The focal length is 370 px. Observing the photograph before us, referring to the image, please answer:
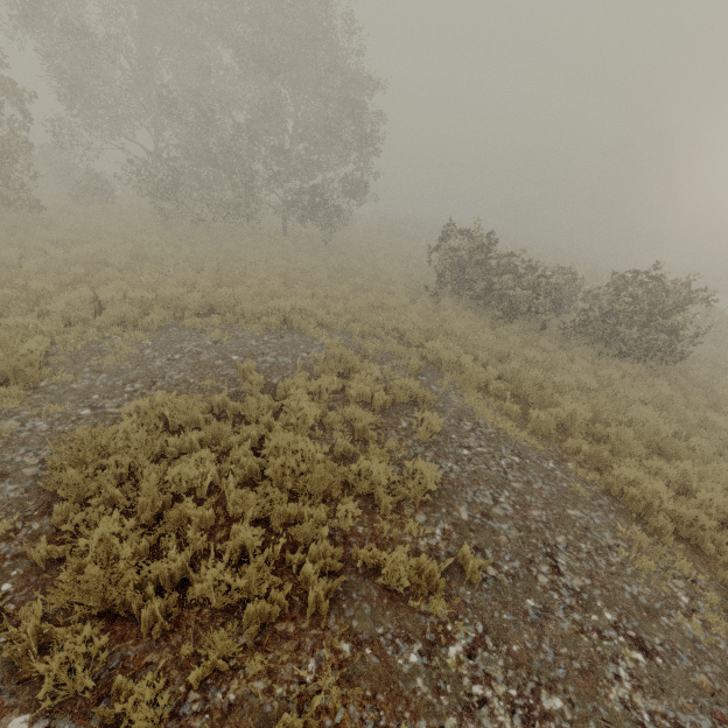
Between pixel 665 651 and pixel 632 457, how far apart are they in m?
4.50

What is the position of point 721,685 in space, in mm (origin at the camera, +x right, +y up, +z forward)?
(4144, -3724, 4274)

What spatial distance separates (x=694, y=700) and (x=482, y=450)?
422 centimetres

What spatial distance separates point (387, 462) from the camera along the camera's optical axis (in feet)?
20.3

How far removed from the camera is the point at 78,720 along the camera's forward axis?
10.3 ft

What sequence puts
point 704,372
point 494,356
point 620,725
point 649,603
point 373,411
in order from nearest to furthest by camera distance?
point 620,725 → point 649,603 → point 373,411 → point 494,356 → point 704,372

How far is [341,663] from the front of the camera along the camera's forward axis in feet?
12.6

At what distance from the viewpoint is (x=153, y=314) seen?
9.85 metres

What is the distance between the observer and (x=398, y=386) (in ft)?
31.1

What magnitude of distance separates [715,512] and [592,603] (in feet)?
11.6

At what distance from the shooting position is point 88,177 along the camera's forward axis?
71.8ft

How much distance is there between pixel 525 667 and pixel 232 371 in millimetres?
7427

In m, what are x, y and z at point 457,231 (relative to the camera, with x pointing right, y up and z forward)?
(3.91, 5.50, 15.55)

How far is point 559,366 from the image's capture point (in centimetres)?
1198

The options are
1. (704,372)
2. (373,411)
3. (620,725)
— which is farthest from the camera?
(704,372)

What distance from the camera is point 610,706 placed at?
389 centimetres

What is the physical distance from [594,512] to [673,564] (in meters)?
1.20

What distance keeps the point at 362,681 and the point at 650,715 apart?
3076 mm

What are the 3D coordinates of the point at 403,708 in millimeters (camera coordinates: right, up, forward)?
(380, -3336, 3578)

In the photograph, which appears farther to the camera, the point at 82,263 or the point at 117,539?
the point at 82,263

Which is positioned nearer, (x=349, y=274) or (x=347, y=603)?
(x=347, y=603)

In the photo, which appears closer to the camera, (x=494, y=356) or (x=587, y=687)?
(x=587, y=687)

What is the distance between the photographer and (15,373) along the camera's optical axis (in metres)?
7.24
